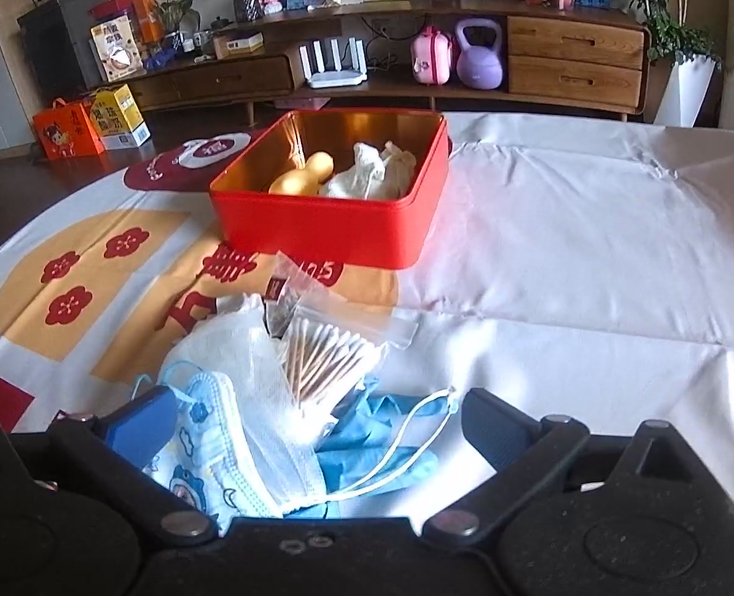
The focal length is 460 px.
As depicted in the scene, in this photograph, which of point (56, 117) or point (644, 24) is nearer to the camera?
point (644, 24)

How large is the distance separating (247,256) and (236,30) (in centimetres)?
165.6

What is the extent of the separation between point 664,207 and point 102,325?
538 millimetres

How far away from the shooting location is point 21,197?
5.936 ft

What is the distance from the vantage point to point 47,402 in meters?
0.28

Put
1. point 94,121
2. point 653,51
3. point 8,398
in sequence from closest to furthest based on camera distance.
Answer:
point 8,398 < point 653,51 < point 94,121

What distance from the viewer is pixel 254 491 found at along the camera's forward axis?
0.19 m

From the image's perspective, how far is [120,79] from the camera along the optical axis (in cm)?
181.0

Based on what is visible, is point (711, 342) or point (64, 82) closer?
point (711, 342)

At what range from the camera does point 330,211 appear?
0.34 meters

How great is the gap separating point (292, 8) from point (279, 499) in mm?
1997

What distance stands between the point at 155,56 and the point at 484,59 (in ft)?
4.98

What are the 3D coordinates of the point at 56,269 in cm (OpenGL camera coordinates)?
(-33.8, 2.9, -41.7)

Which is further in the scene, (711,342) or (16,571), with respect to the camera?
(711,342)

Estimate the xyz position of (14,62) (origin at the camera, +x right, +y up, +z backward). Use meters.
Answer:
(-2.095, 1.428, -1.870)

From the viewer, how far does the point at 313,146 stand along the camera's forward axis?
19.80 inches

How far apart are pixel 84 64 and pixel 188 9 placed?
2.004 ft

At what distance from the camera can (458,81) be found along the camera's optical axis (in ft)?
5.11

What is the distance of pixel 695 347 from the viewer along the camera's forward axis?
255 millimetres

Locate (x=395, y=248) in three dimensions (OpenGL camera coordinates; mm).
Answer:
(21, 37, -344)

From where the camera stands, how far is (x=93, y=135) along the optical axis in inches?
75.11

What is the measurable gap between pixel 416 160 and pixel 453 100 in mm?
1458

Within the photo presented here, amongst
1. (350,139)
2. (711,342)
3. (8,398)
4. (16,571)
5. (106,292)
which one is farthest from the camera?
(350,139)
